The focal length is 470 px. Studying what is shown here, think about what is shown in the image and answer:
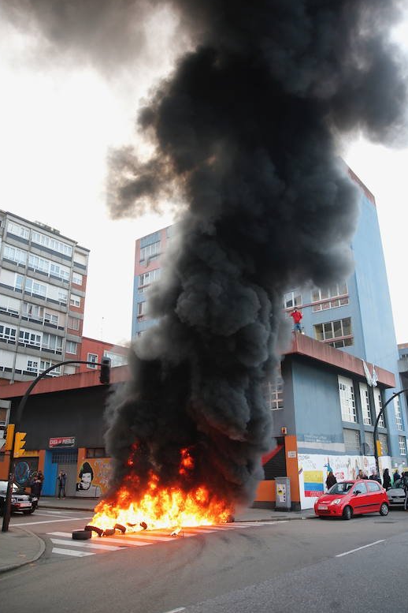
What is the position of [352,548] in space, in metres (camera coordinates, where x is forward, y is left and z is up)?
(9.96, -3.11, -5.07)

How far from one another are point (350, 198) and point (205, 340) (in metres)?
5.98

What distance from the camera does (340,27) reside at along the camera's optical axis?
11838 mm

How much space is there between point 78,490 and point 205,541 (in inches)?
774

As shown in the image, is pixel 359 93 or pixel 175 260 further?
pixel 175 260

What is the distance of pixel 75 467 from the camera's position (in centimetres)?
2958

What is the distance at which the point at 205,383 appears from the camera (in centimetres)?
1382

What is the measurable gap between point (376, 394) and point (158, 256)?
25676 millimetres

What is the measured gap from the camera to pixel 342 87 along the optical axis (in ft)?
41.8

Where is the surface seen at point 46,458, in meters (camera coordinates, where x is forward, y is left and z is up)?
(31.12, 10.24, -9.86)

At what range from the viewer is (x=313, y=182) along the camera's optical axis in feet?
43.4

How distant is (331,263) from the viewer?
14328 millimetres

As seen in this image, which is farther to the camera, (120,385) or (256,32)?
(120,385)

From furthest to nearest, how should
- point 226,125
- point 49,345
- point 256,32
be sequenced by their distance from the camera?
point 49,345 → point 226,125 → point 256,32

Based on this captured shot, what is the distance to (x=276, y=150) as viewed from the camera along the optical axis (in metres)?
13.8

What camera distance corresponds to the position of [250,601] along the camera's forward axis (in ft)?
19.2

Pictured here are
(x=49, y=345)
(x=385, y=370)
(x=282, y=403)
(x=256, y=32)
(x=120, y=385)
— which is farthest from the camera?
(x=49, y=345)

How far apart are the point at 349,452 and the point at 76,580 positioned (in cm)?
2302

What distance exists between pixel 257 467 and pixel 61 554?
6.13m

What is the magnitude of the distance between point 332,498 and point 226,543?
8.27 m

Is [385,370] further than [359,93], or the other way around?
[385,370]

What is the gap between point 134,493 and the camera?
1477 cm

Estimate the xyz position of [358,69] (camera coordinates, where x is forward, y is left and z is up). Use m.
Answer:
(12.37, -4.09, 6.27)
